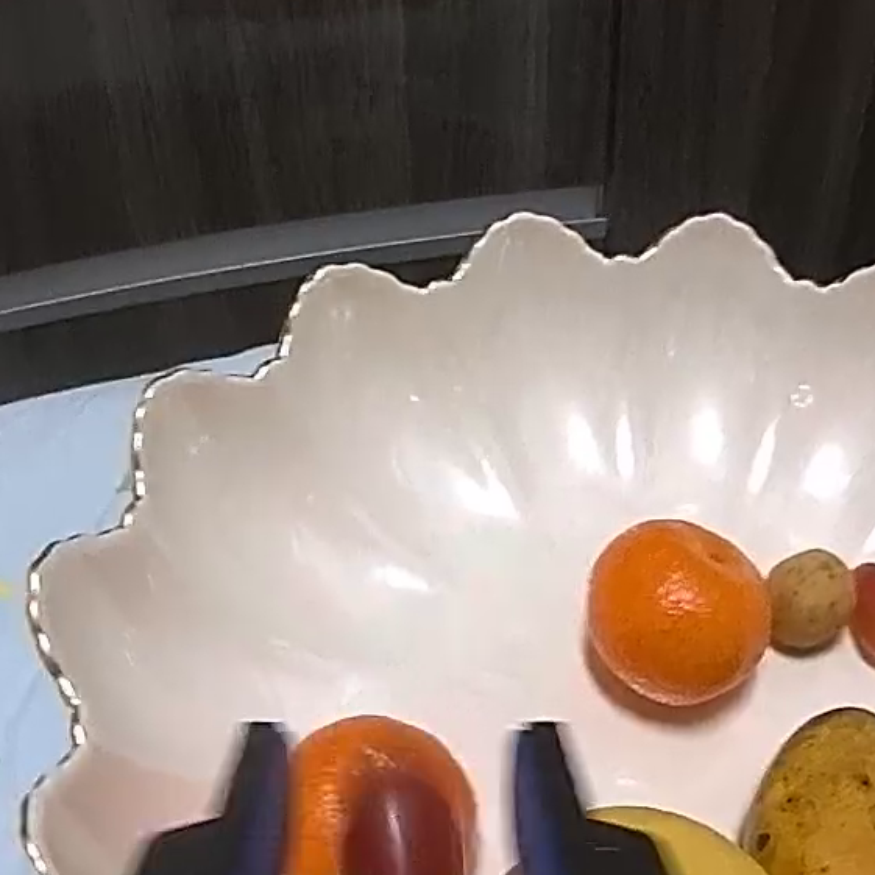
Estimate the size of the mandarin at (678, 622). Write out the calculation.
Physical size ≈ 4.5 cm
Opposite edges: (678, 520), (678, 705)
Size in the image = 705 − 520 = 185 px
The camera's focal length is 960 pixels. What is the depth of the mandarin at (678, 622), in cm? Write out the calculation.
Depth = focal length × physical size ÷ size in the image = 960 × 4.5 ÷ 185 = 23.4 cm
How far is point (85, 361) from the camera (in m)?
0.559
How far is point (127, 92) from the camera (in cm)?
45.5
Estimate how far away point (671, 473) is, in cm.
28.8
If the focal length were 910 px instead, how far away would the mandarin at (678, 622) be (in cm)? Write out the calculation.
Depth = focal length × physical size ÷ size in the image = 910 × 4.5 ÷ 185 = 22.1 cm
